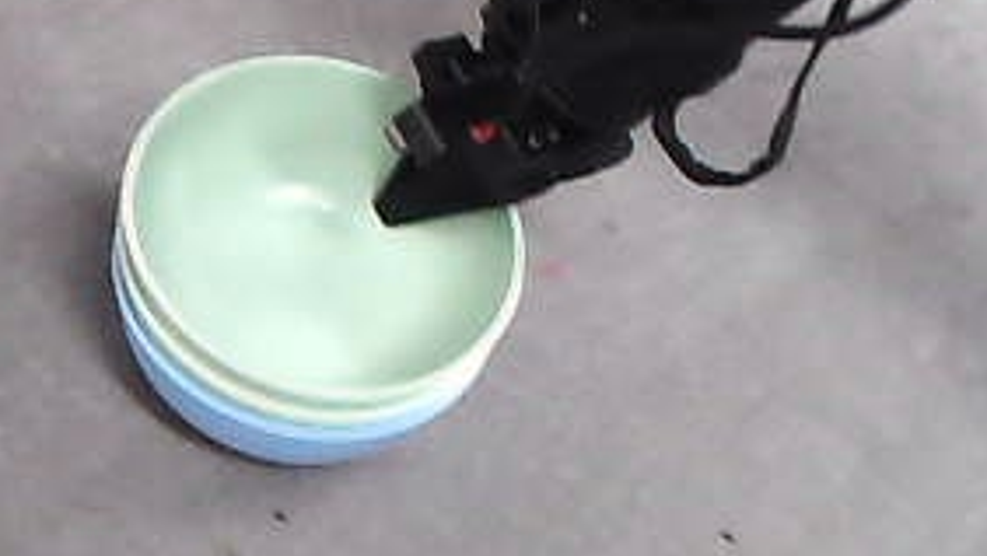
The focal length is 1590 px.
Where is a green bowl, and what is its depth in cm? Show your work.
Position in the image: (260, 257)
Edges: (186, 88), (433, 384)
Apparent span = √((433 - 186)² + (384 - 88)²) = 386 px
True span ≈ 13.2 cm
Depth = focal length × true span / apparent span = 1590 × 13.2 / 386 = 54.4 cm
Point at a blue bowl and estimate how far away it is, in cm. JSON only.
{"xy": [222, 421], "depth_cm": 54.2}
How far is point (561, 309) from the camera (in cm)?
64.2
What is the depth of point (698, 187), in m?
0.692
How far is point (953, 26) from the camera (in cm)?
77.5
